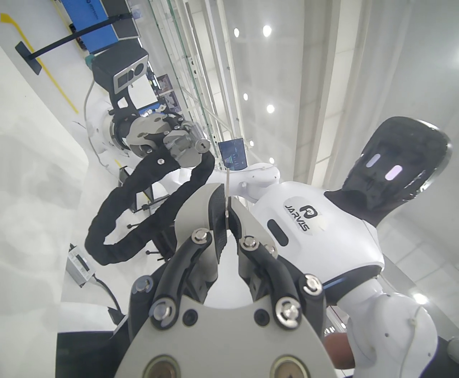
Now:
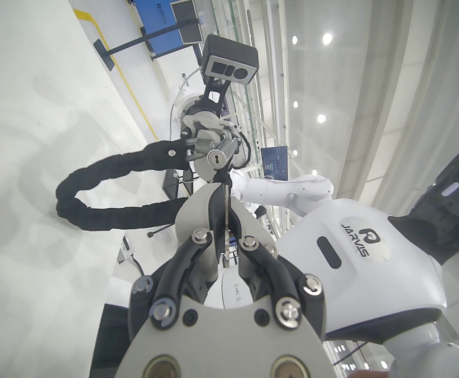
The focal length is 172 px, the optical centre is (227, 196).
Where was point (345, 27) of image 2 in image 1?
[282, 18]
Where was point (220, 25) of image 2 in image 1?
[159, 18]
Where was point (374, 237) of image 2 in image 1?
[312, 212]
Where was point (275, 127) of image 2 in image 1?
[229, 121]
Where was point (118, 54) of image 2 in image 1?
[45, 56]
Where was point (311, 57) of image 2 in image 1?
[253, 49]
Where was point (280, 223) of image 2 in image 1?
hidden
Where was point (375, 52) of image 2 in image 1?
[310, 41]
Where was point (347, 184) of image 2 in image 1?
[300, 167]
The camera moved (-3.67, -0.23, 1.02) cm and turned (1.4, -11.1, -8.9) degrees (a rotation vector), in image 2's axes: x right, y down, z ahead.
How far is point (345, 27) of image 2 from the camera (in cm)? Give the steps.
Same point in image 1: (282, 18)
Lens distortion: too large to triangulate
Estimated depth ≈ 293.7 cm
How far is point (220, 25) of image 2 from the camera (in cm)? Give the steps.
Same point in image 1: (159, 18)
Lens distortion: too large to triangulate
Estimated depth ≈ 442.6 cm
